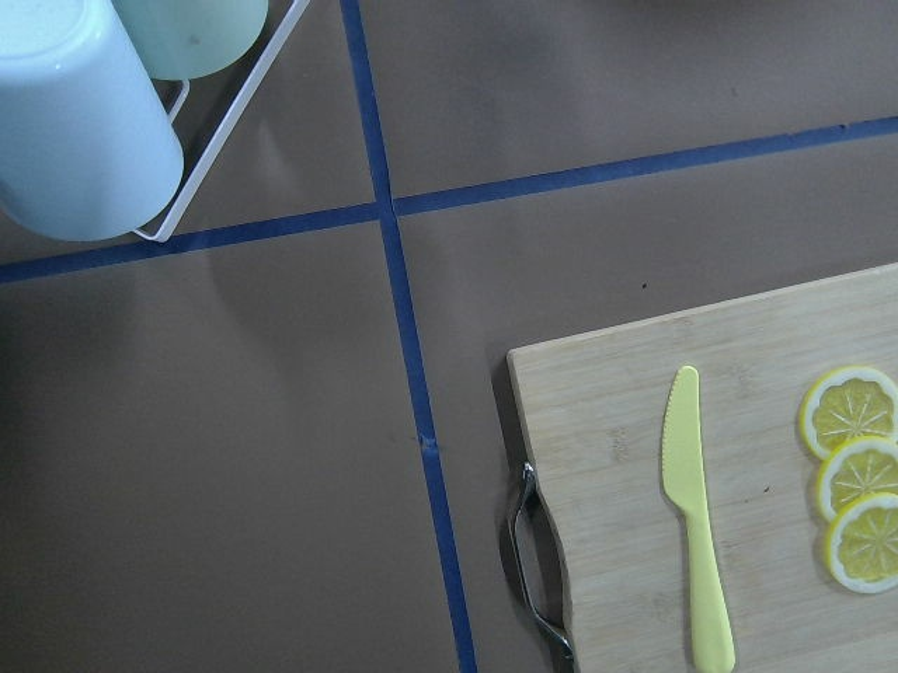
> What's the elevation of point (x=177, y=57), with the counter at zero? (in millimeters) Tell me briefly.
Its height is 98 mm.
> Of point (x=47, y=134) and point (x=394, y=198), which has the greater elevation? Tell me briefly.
It's point (x=47, y=134).
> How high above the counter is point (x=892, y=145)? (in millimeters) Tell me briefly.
It's 0 mm up.
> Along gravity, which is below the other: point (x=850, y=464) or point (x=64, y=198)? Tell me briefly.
Point (x=850, y=464) is lower.
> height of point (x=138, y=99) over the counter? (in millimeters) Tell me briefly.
It's 120 mm up.
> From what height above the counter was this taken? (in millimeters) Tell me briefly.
It's 367 mm up.
